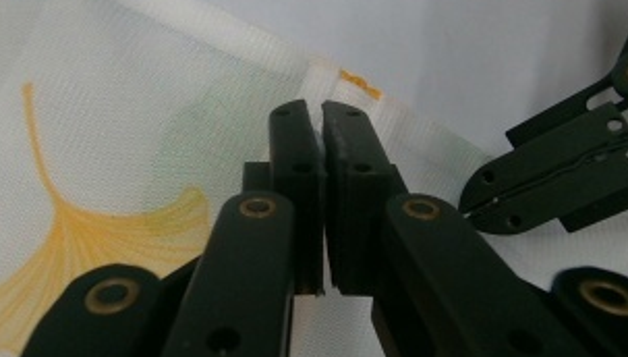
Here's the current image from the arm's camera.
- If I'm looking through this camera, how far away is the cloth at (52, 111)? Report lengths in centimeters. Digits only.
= 10.4
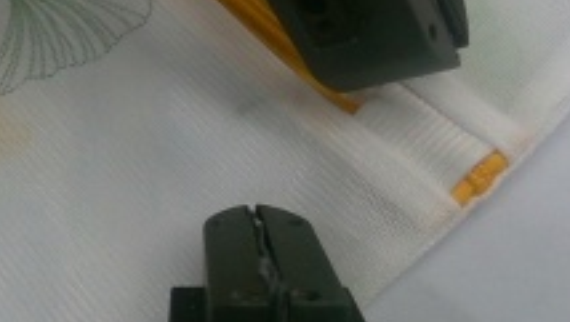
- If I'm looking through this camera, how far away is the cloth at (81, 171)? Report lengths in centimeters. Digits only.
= 11.9
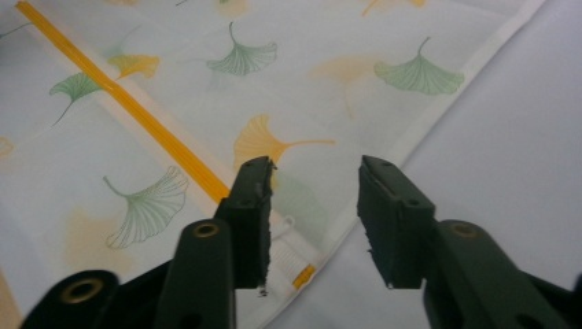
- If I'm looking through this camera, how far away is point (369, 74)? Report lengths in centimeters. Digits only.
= 21.0
